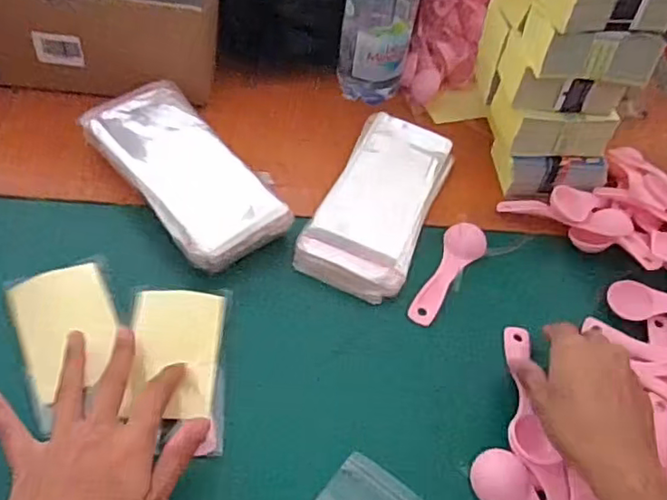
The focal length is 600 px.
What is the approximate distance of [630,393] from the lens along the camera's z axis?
0.35 meters

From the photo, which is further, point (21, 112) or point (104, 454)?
point (21, 112)

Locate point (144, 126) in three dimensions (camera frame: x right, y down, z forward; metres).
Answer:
(-0.157, -0.103, 0.496)

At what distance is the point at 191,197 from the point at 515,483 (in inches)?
12.00

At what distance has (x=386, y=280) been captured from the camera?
466mm

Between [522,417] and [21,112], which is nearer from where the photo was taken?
[522,417]

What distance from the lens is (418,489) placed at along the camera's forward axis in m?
0.38

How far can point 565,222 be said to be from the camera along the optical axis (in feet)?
1.71

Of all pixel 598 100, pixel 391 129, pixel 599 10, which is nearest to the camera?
pixel 599 10

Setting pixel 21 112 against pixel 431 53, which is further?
pixel 431 53

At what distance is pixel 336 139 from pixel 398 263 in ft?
0.54

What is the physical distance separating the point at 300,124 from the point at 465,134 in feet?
0.55

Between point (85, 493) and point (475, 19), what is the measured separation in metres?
0.55

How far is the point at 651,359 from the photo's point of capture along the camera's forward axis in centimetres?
46.0

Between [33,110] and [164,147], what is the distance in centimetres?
15.8

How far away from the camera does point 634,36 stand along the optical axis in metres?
0.47

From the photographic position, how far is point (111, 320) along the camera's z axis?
16.35 inches

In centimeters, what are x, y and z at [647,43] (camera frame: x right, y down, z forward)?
(24.4, -16.1, 46.6)

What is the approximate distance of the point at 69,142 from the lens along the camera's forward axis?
53.2cm

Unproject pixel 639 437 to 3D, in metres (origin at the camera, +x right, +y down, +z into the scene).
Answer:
(0.168, 0.103, 0.330)

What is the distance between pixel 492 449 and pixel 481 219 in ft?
0.69

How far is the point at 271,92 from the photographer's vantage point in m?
0.61

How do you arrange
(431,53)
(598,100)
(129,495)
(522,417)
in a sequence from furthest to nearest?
(431,53) > (598,100) > (522,417) > (129,495)
